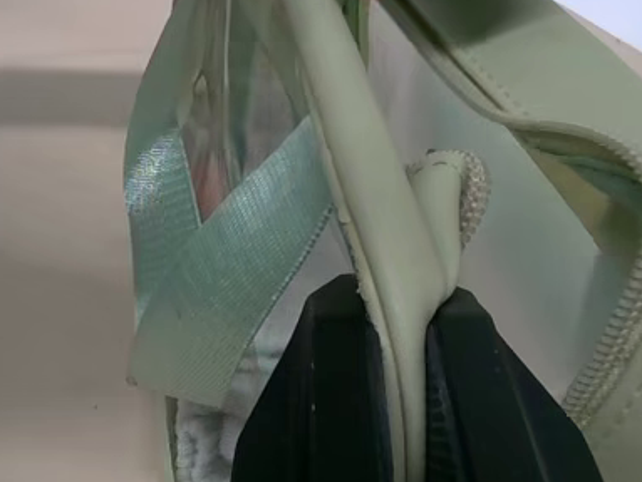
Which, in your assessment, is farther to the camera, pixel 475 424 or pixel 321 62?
pixel 321 62

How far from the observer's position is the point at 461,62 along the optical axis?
123mm

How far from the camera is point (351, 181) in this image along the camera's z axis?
3.27 inches

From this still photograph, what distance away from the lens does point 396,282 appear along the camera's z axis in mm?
74

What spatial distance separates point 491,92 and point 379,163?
43 mm

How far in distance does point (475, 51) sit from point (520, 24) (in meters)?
0.01

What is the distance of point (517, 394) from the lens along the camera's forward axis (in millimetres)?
67

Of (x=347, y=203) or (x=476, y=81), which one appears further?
(x=476, y=81)

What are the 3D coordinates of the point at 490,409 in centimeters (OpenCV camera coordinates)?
(1.7, 1.6, 6.5)

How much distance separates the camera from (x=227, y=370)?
13.2cm

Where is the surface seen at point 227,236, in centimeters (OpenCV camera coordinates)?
(-1.7, -0.1, 11.8)

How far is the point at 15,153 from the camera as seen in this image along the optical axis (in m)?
0.31

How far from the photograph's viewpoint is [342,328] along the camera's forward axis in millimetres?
73

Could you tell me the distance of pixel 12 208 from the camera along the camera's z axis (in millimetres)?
283

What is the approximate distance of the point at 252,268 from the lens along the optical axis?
115 millimetres

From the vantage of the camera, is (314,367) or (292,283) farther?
(292,283)

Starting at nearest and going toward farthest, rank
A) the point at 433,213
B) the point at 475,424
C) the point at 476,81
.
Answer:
the point at 475,424 → the point at 433,213 → the point at 476,81

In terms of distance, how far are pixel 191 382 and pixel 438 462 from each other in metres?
0.08

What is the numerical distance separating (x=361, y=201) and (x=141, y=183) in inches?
5.47

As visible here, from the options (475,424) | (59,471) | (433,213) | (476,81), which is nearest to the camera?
(475,424)

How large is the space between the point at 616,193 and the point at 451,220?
26 millimetres

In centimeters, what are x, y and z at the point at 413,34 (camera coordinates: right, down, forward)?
(1.8, -4.1, 13.1)
